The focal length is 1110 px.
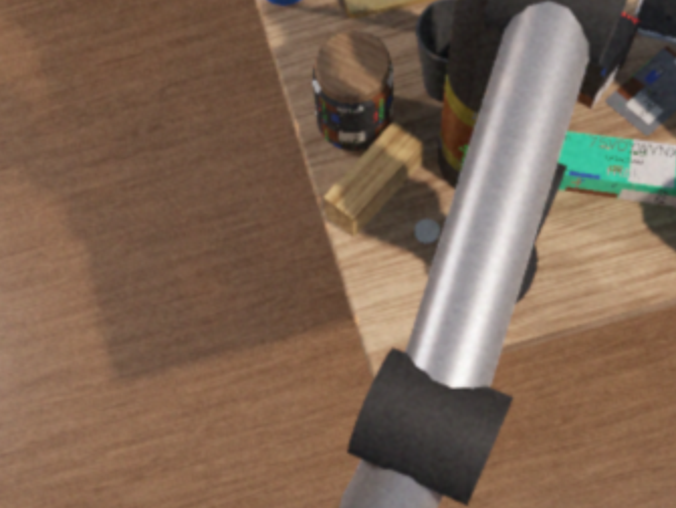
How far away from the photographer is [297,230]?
1888 millimetres

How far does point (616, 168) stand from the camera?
1.03m

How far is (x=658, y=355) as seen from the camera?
178.5 centimetres

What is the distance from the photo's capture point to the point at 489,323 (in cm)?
59.2

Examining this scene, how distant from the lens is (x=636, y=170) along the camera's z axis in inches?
40.68

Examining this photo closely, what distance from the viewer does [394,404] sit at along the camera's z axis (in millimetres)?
572

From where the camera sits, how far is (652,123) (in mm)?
1088
